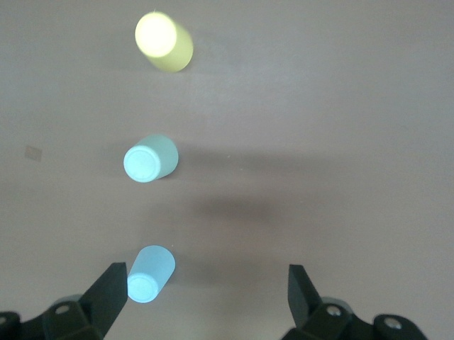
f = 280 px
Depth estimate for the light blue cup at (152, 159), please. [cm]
39.9 centimetres
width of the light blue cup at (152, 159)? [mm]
65 millimetres
